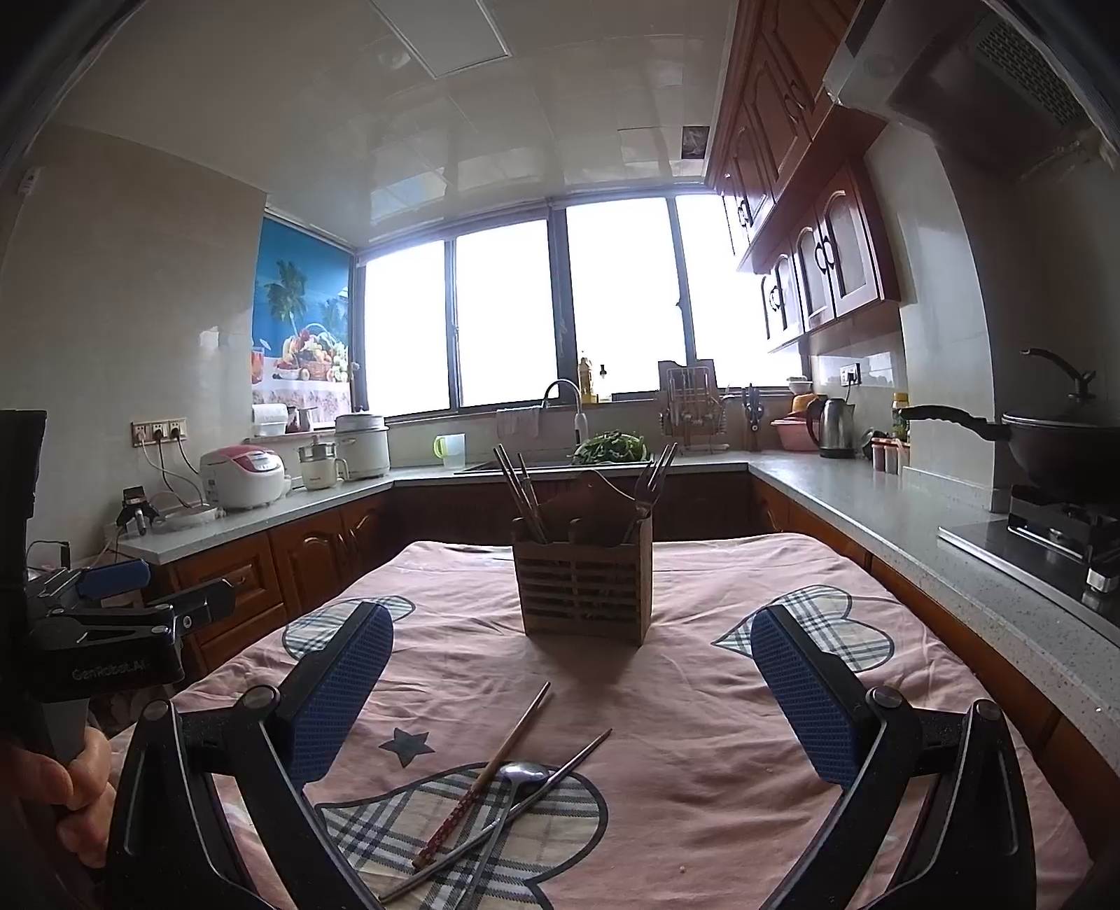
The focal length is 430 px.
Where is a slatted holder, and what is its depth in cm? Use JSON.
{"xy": [577, 589], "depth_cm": 46.0}
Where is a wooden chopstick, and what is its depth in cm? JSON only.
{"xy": [484, 778], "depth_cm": 25.0}
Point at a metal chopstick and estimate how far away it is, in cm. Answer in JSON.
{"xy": [561, 772], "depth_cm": 25.7}
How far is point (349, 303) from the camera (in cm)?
236.6
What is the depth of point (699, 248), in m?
2.080
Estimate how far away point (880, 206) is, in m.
0.718
